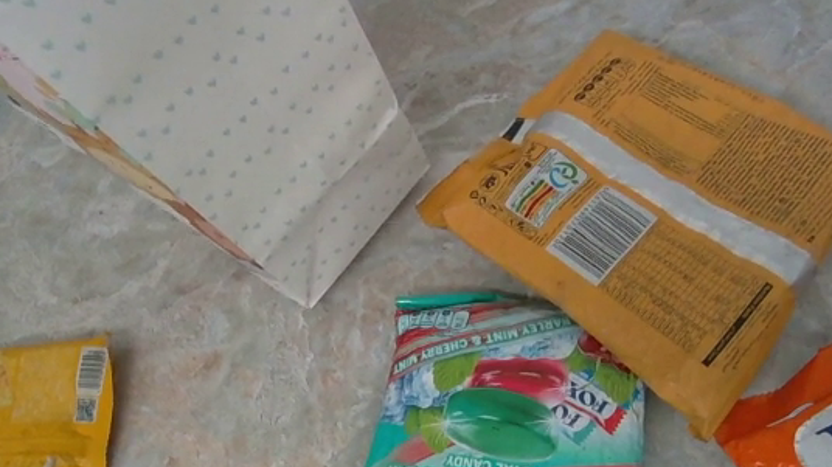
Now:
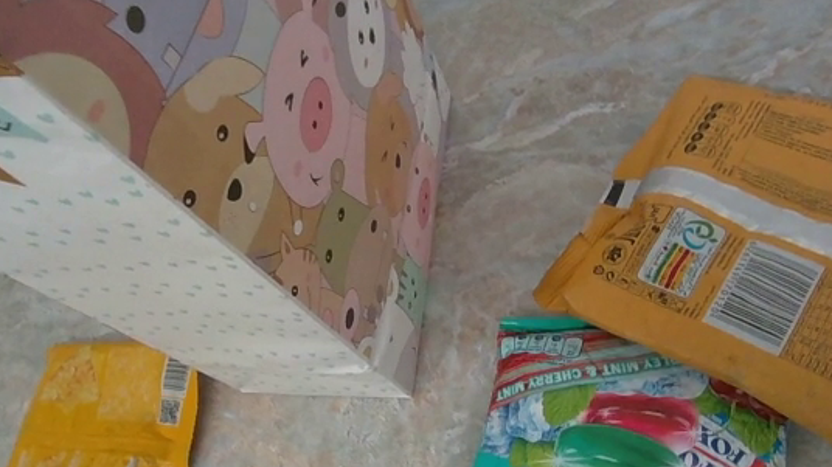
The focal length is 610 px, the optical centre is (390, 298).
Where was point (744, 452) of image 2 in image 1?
[607, 402]
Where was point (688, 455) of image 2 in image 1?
[559, 408]
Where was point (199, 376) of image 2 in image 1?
[114, 373]
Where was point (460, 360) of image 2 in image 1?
[363, 340]
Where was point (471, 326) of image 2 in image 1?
[372, 308]
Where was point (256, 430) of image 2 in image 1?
[173, 421]
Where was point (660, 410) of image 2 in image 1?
[535, 370]
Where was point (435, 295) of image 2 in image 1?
[338, 281]
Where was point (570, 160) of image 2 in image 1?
[459, 148]
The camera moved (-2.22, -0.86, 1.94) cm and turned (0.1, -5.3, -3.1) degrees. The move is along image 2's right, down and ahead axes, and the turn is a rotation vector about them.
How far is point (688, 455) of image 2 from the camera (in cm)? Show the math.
Same point in image 1: (559, 408)
Lens distortion: small
Corrected for the turn = (559, 408) rotated by (-0.1, 5.3, 3.1) degrees = (615, 423)
Disparity in x = 615 - 688 = -73 px
Pixels from centre = 615 - 390 = 225 px
Depth = (focal length * move right - pixels from centre * move ahead) / disparity = (610 * (-2.22) - 225 * 1.94) / (-73) = (-1354.2 - 436.5) / (-73) = -1790.7 / (-73) = 24.5 cm
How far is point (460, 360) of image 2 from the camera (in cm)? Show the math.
Same point in image 1: (363, 340)
Lens distortion: small
Corrected for the turn = (363, 340) rotated by (-0.1, 5.3, 3.1) degrees = (417, 341)
Disparity in x = 417 - 460 = -43 px
Pixels from centre = 417 - 390 = 27 px
Depth = (focal length * move right - pixels from centre * move ahead) / disparity = (610 * (-2.22) - 27 * 1.94) / (-43) = (-1354.2 - 52.38) / (-43) = -1406.58 / (-43) = 32.7 cm
